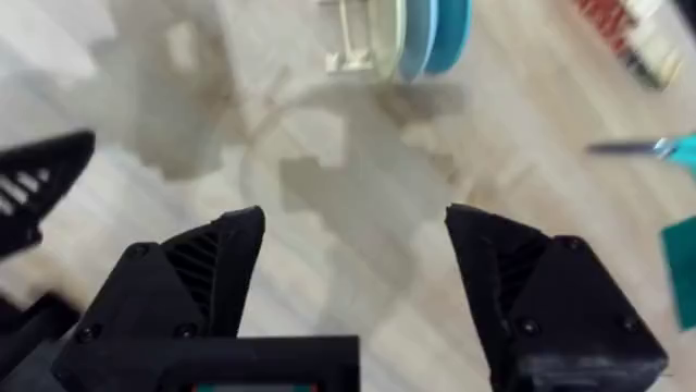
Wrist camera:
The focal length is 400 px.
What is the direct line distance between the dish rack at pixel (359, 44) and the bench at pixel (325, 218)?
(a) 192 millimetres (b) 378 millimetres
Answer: (a)
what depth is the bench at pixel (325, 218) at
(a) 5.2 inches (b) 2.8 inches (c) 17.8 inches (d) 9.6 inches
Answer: (c)
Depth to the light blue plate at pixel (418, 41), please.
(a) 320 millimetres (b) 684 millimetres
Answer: (a)
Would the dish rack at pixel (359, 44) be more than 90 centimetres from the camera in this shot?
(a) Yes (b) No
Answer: (b)
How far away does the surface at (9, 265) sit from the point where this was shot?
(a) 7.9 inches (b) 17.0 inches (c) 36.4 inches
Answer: (b)
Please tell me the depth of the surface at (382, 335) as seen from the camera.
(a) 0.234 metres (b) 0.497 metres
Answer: (b)
